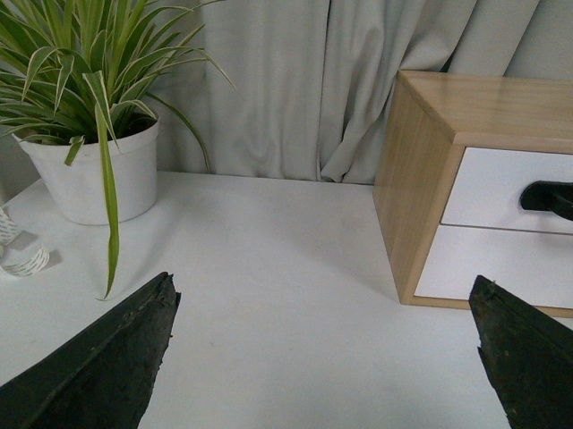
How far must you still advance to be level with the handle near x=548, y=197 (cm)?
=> approx. 19.8 cm
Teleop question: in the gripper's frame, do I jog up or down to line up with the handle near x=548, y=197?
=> down
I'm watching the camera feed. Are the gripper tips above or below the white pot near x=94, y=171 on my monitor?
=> below
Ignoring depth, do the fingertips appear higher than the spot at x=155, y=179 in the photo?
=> no
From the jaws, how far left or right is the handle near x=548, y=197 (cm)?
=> 21.9 cm to the right
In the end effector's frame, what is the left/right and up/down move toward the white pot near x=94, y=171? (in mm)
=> 249 mm to the left; 103 mm down
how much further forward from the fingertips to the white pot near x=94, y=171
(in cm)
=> approx. 33.5 cm
